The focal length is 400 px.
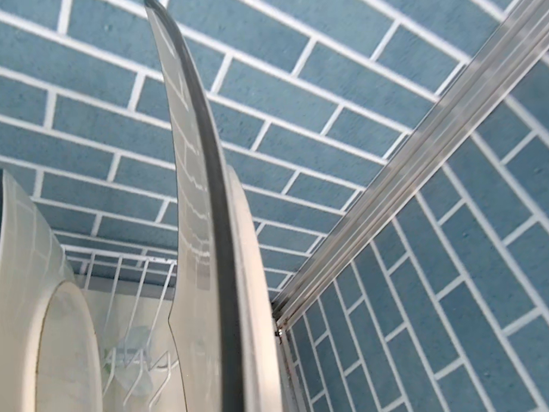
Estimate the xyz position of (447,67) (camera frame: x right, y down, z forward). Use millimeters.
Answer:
(172, -126, 432)

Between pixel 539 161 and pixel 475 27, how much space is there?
0.429 ft

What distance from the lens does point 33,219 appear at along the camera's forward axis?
0.798ft

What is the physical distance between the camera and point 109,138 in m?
0.38

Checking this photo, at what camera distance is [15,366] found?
181 millimetres

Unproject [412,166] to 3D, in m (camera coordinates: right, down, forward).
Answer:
(0.154, -0.039, 0.474)

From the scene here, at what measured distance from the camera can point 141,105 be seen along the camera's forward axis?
14.43 inches

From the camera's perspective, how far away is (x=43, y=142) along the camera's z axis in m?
0.36

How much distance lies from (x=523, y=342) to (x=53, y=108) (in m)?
0.45

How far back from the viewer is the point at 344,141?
0.46 m

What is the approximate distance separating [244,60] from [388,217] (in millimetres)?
266

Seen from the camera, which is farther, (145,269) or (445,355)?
(145,269)

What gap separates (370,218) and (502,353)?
205 millimetres

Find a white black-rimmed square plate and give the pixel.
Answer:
(203, 250)

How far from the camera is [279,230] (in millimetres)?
540

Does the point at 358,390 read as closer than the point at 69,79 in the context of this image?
No

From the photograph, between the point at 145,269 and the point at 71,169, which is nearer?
the point at 71,169

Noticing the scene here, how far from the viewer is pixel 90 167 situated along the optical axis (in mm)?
395
